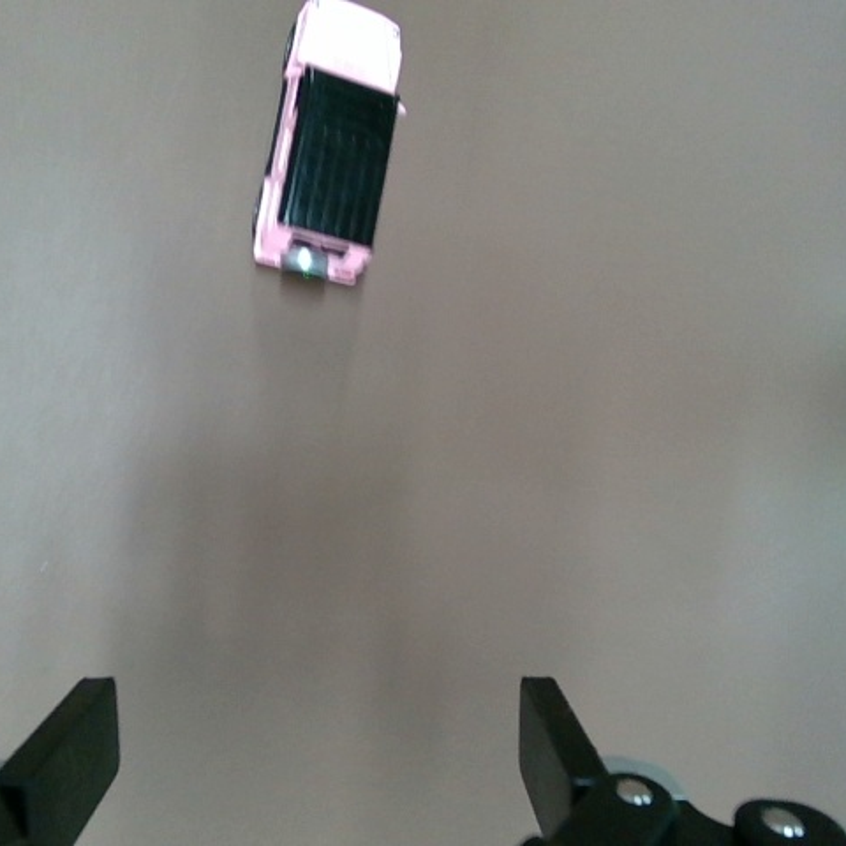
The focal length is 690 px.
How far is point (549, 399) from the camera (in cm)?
37.4
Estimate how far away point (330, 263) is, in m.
0.310
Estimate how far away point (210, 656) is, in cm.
32.3
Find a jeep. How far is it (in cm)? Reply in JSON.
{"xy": [332, 150], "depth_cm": 28.3}
